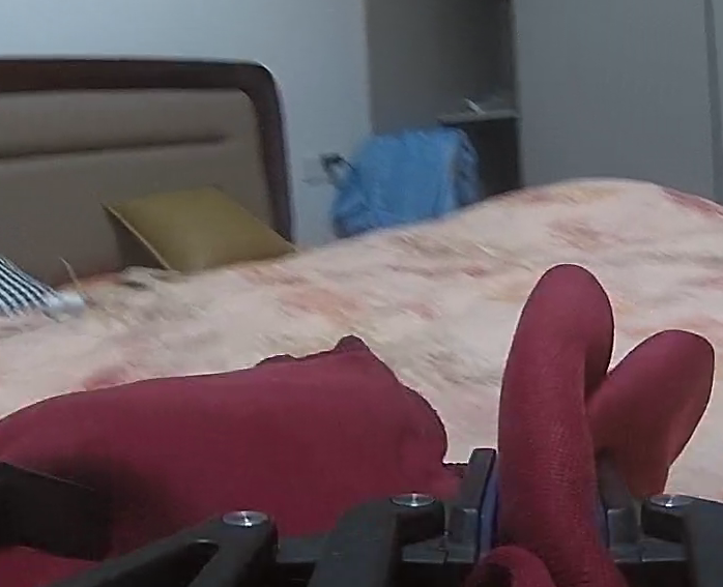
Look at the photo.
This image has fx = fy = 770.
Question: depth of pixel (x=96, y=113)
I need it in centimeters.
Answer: 194

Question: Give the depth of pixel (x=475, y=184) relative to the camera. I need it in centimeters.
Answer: 295

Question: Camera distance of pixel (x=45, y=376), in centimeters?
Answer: 80

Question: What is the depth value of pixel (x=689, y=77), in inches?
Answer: 104

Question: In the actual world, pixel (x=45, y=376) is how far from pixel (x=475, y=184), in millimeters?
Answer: 2347

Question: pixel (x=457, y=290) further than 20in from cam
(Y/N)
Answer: Y.

